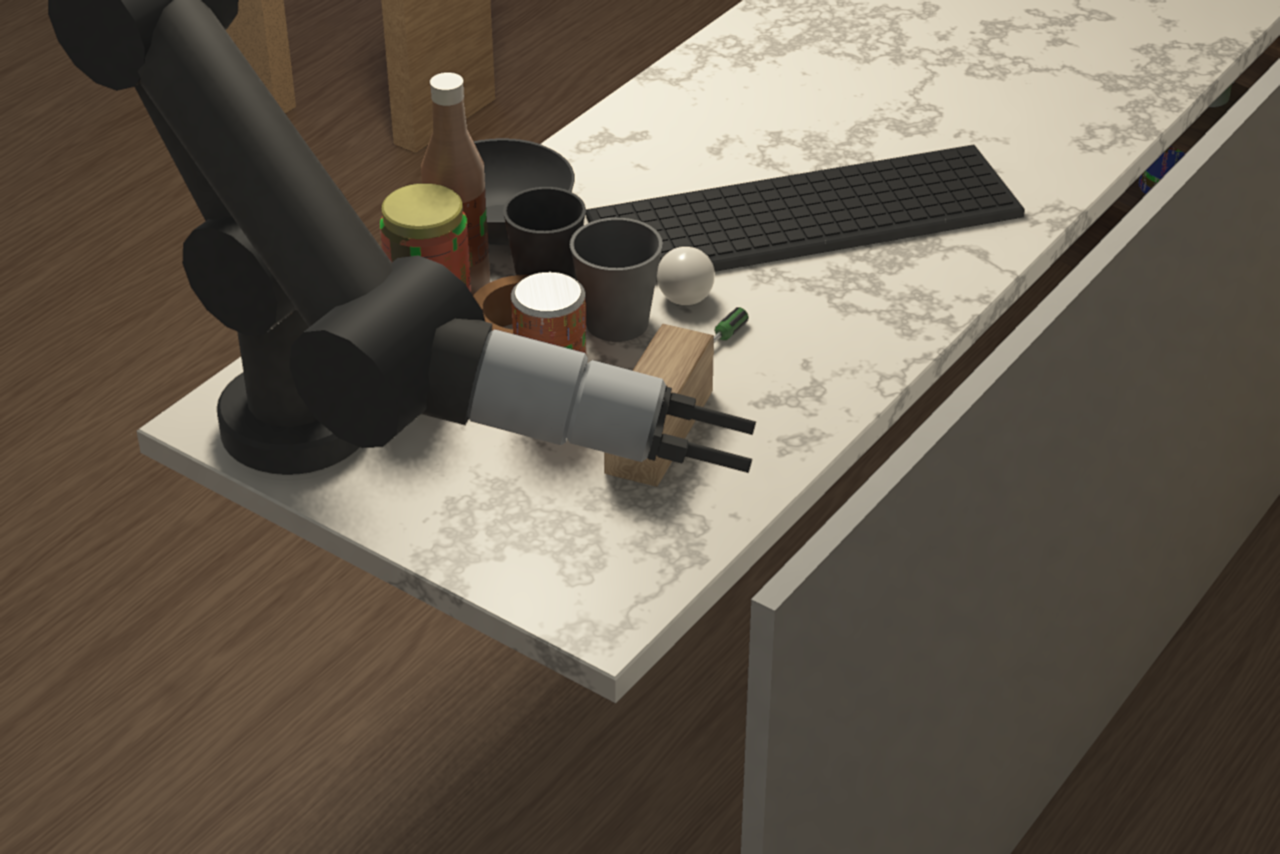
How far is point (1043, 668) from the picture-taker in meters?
2.228

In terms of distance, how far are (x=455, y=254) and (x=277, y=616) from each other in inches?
32.16

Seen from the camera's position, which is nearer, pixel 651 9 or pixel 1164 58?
pixel 1164 58

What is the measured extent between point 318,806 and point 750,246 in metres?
0.811

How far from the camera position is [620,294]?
2.054 meters

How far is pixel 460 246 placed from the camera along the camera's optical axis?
203.1cm

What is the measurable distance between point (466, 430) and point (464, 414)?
0.347 metres

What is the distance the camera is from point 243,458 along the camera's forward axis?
1.948 m

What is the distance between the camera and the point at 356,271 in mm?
1656

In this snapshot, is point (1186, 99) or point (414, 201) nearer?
point (414, 201)

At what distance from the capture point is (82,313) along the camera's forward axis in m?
3.177

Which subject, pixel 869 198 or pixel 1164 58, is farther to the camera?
pixel 1164 58

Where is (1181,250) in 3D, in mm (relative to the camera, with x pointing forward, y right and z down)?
(2076, 514, -167)

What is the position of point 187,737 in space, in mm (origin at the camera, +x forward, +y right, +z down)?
(2536, -524, 360)

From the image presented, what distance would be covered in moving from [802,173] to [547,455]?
20.15 inches

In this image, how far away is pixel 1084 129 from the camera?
7.864 ft

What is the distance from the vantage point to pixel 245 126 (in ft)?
5.582
